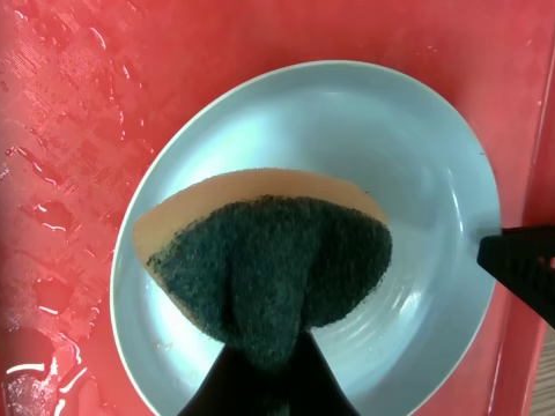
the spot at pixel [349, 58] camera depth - 16.9 centimeters
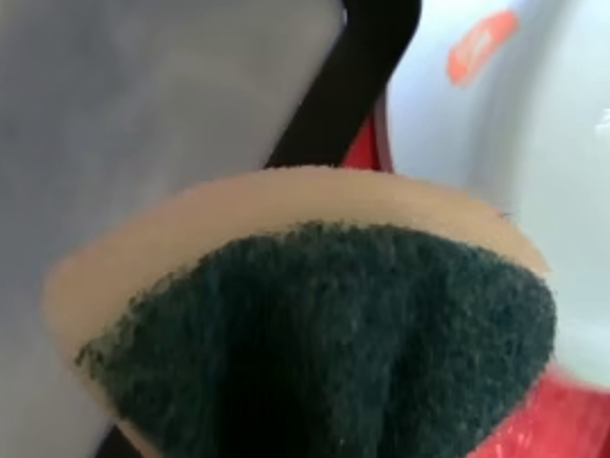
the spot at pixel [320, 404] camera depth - 7.3 centimeters
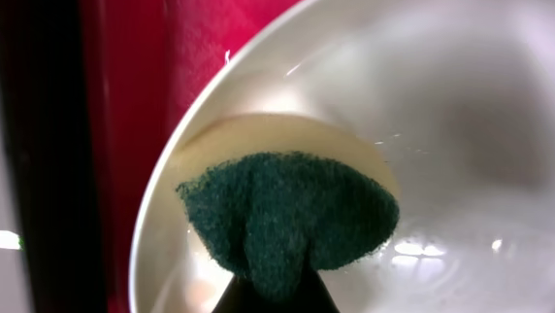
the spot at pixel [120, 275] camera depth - 10.6 centimeters
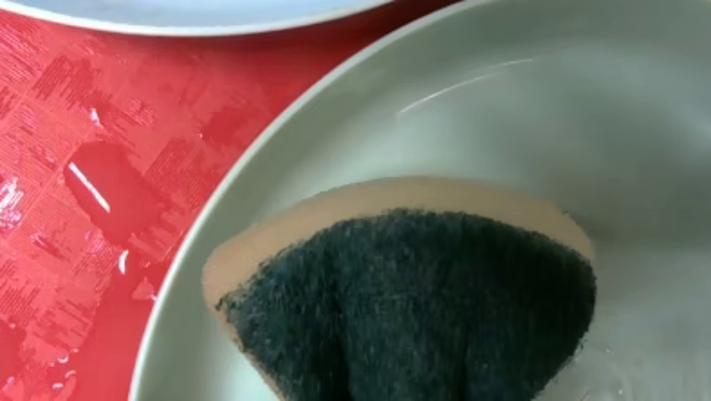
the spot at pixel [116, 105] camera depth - 12.0 centimeters
